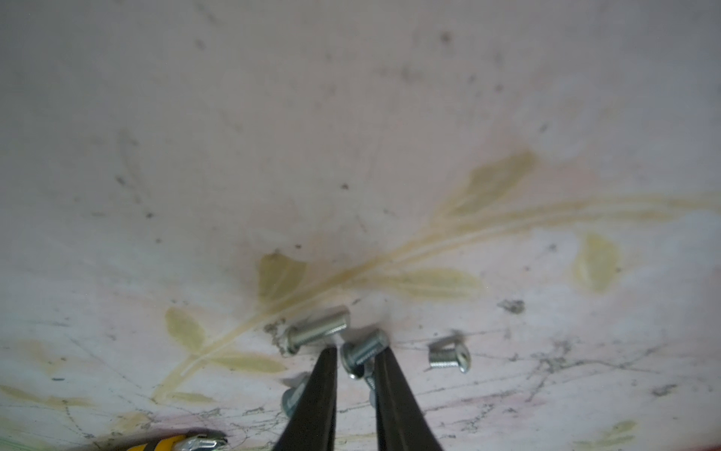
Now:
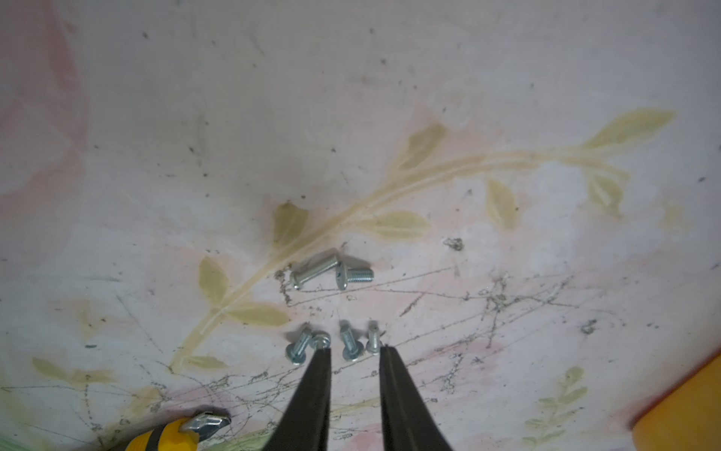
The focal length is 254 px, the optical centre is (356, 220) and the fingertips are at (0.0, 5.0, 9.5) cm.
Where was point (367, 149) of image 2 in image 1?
[400, 186]
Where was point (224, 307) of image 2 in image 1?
[205, 354]
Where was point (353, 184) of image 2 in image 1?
[375, 233]
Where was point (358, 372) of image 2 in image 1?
[367, 413]
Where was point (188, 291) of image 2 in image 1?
[157, 338]
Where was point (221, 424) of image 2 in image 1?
[216, 445]
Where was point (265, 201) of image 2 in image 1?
[242, 249]
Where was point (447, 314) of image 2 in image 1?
[484, 372]
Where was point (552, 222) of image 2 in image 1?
[665, 286]
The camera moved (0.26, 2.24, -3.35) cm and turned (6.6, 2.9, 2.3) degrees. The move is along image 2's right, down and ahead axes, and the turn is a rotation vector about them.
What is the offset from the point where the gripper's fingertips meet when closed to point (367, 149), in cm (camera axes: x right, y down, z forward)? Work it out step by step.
Same point in image 1: (400, 186)
Lens distortion: small
With the camera's turn undone = (400, 186) rotated by (-6.6, -2.9, -2.3) degrees = (386, 214)
Disparity in y = 214 − 149 = 65 px
Pixels from centre = 214 − 220 = -6 px
Depth = (focal length × move down − pixels from centre × move ahead) ÷ disparity = (254 × 2.24 − (-6) × (-3.35)) ÷ 65 = (568.96 − 20.1) ÷ 65 = 548.86 ÷ 65 = 8.4 cm
Right of the camera ≈ 0.4 cm
Down from the camera ≈ -2.2 cm
From the fingertips = (right, down, depth) − fingertips = (0.4, -2.2, 8.4) − (0.0, 5.0, 9.5) = (0.4, -7.2, -1.1) cm
Between the fingers? no
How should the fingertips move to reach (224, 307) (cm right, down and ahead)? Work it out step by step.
Same point in image 1: (205, 354)
Lens distortion: small
With the camera's turn undone = (205, 354) rotated by (-6.6, -2.9, -2.3) degrees = (182, 407)
Disparity in y = 407 − 307 = 100 px
Pixels from centre = 407 − 220 = 187 px
Depth = (focal length × move down − pixels from centre × move ahead) ÷ disparity = (254 × 2.24 − 187 × (-3.35)) ÷ 100 = (568.96 − (-626.45)) ÷ 100 = 1195.41 ÷ 100 = 12.0 cm
Right of the camera ≈ -6.2 cm
Down from the camera ≈ 3.8 cm
From the fingertips = (right, down, depth) − fingertips = (-6.2, 3.8, 12.0) − (0.0, 5.0, 9.5) = (-6.2, -1.2, 2.5) cm
Between the fingers? no
